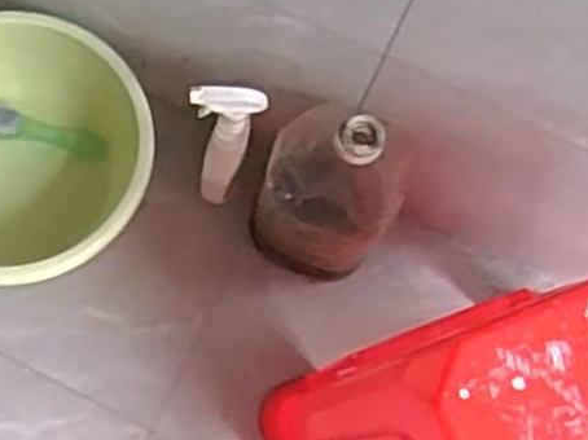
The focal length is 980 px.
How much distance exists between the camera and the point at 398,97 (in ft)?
3.479

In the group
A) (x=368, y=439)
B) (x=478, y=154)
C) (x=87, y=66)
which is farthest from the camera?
(x=87, y=66)

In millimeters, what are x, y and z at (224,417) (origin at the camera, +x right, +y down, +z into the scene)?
(-85, 240, 1189)

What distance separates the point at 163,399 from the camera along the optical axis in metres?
1.189

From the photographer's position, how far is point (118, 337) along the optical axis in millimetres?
1213

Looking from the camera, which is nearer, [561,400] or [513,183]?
[561,400]

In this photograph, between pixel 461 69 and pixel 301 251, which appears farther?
pixel 301 251

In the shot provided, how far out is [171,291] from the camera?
1248 mm

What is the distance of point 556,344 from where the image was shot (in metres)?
0.780

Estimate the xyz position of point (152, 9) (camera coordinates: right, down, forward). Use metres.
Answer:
(-0.164, -0.243, 1.112)

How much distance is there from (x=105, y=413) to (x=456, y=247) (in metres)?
0.496

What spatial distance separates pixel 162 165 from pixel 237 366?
28.6 cm

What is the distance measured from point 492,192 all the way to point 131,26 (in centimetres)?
47.2

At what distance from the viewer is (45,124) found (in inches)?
49.37

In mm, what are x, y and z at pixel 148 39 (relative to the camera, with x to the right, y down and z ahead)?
(-178, -220, 1172)

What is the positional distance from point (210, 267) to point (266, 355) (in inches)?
5.41

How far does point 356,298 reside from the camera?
126.6 centimetres

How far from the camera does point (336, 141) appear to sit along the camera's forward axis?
3.292 ft

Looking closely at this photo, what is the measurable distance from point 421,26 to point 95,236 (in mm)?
430

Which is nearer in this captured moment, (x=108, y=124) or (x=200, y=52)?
(x=200, y=52)

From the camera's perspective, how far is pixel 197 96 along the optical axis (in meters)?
1.070

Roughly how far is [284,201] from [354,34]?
8.09 inches

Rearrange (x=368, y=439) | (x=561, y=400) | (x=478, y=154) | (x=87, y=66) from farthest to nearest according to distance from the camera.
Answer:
(x=87, y=66) → (x=478, y=154) → (x=368, y=439) → (x=561, y=400)
